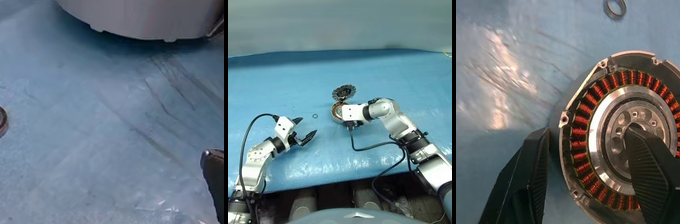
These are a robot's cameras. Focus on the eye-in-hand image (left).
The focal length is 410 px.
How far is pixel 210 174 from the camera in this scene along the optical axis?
0.347 feet

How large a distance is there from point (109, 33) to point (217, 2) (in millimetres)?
53

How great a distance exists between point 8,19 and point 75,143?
0.10 metres

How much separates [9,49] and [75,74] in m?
0.04

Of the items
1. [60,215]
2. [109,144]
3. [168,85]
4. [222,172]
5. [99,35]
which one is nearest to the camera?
[222,172]

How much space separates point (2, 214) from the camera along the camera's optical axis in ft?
0.43

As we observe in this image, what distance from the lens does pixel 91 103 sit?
0.18 meters

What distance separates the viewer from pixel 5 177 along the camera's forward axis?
14.2 centimetres

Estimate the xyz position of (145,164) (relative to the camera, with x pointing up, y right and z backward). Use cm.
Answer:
(-2.0, 1.2, -15.6)

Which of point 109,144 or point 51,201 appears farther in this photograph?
point 109,144

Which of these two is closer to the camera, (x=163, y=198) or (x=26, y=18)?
(x=163, y=198)

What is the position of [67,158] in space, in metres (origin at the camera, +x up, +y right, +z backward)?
(-0.017, -0.017, -0.153)

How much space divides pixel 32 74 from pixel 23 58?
1.3 cm

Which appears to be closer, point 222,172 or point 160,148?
point 222,172

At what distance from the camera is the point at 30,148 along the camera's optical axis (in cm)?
15.4

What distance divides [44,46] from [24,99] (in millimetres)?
43

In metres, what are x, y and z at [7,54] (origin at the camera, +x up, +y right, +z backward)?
(0.028, -0.051, -0.198)

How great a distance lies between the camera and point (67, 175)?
147 mm

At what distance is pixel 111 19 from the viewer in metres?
0.20

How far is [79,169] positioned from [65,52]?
0.249 feet

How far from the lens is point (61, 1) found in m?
0.21

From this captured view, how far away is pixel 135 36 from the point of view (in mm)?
203

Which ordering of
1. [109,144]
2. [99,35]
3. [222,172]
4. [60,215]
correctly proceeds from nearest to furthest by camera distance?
[222,172]
[60,215]
[109,144]
[99,35]
